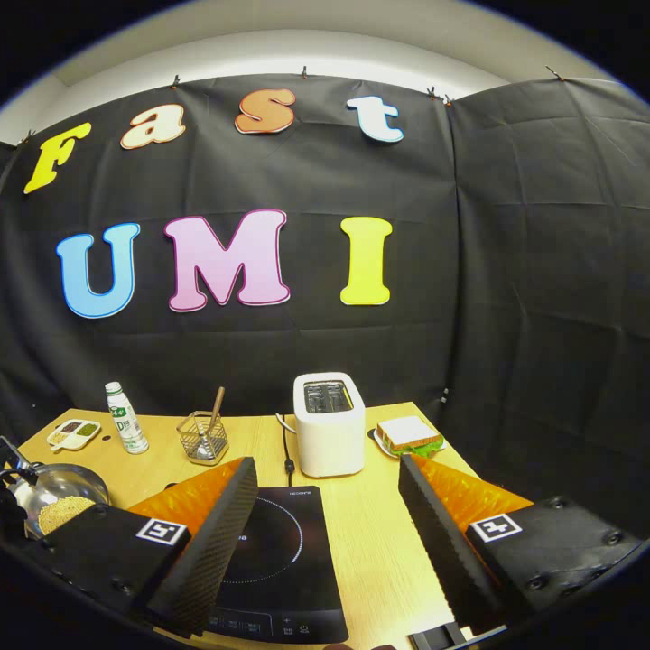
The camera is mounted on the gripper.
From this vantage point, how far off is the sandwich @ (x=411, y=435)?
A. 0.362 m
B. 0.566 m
B.
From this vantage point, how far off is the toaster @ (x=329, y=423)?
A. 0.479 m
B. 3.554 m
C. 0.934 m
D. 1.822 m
A.
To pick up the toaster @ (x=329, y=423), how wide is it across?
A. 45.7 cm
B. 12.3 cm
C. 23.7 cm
B.
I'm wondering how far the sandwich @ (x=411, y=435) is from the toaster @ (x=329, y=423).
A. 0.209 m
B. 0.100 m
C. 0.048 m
A.
